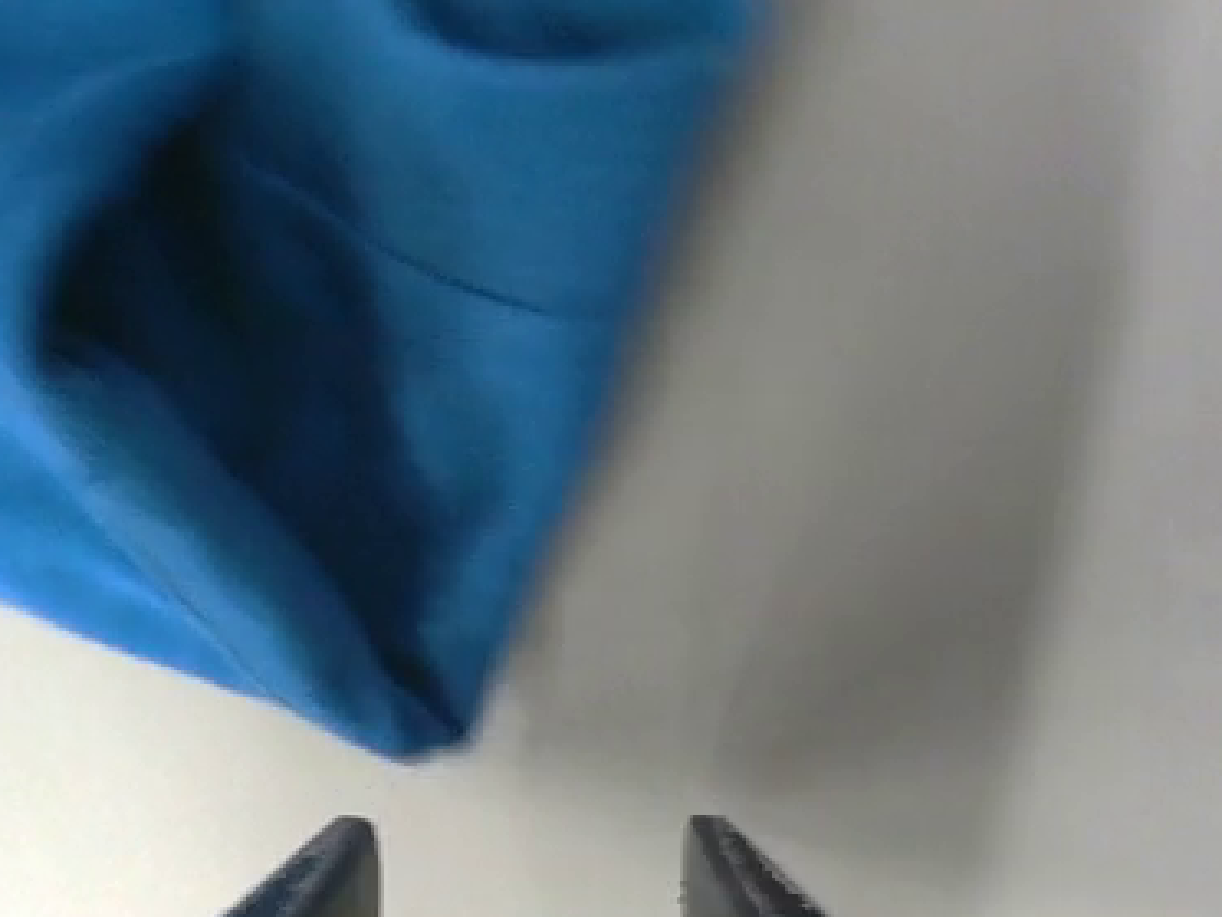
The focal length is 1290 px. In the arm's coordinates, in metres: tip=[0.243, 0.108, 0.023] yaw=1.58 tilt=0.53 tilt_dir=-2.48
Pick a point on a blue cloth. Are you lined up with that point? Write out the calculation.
Blue cloth: pixel (126, 241)
Going straight down, the gripper lands at: (573, 762)
Gap right in the image ~ -0.045 m
Gap up in the image ~ 0.062 m
Image right, in the arm's axes = (cos(yaw), sin(yaw)) = (cos(1.58), sin(1.58)) = (-0.009, 1.000)
Image up, in the arm's axes = (-sin(yaw), cos(yaw)) = (-1.000, -0.009)
Move = gap right * image right + gap up * image up = -0.045 * (-0.009, 1.000) + 0.062 * (-1.000, -0.009) = (-0.062, -0.046) m
New position = tip + move = (0.243, 0.108) + (-0.062, -0.046) = (0.181, 0.062) m
Length of the move = sqrt((-0.062)**2 + (-0.046)**2) = 0.077 m
Lined up (within 0.02 m)? 0.077 >= 0.02, so no
